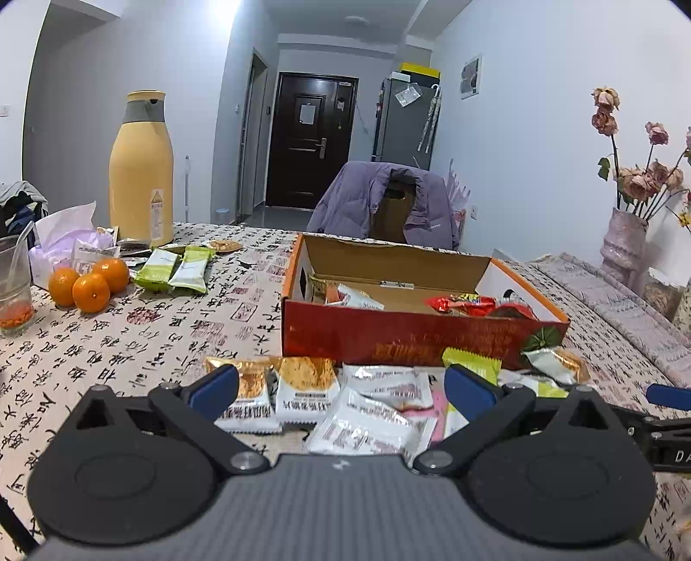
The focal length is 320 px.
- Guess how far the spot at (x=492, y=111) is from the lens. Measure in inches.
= 65.8
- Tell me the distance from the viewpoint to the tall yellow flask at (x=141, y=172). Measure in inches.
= 18.8
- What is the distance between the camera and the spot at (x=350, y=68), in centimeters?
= 394.5
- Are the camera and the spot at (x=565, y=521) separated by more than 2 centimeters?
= Yes
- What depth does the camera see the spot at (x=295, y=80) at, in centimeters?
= 403.0
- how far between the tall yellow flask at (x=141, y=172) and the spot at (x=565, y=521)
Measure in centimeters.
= 64.9
